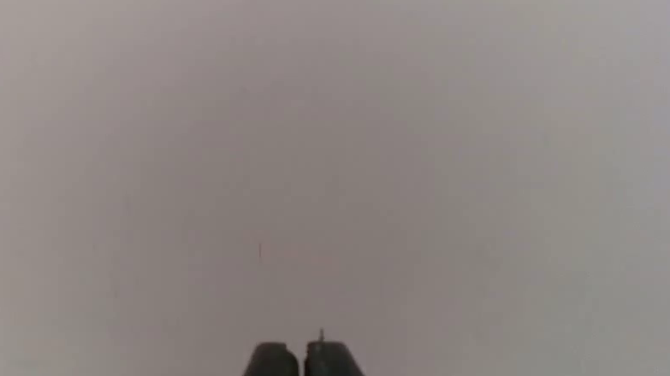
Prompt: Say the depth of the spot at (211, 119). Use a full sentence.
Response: The distance from the camera to the spot at (211, 119) is 57.5 centimetres.

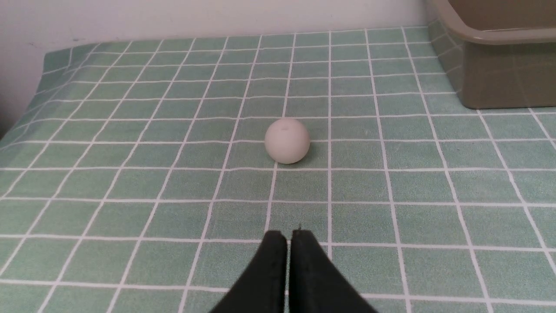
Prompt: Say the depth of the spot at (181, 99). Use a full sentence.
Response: The distance from the camera to the spot at (181, 99) is 54.8 centimetres.

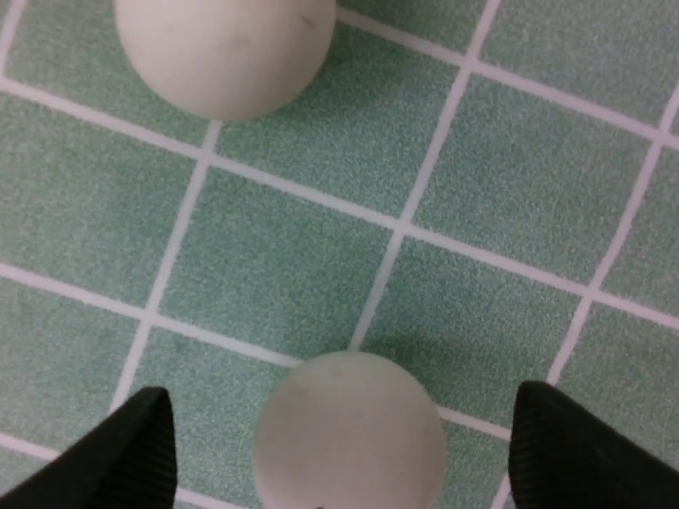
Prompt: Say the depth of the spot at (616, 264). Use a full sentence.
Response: The distance from the camera to the spot at (616, 264) is 14.7 centimetres.

